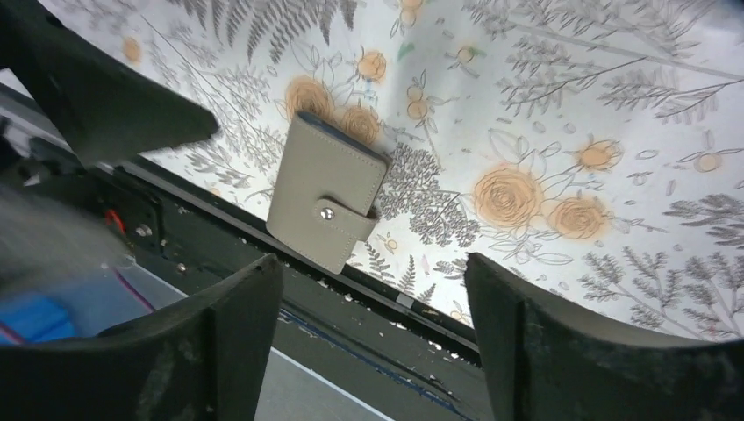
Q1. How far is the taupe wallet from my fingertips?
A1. 126 mm

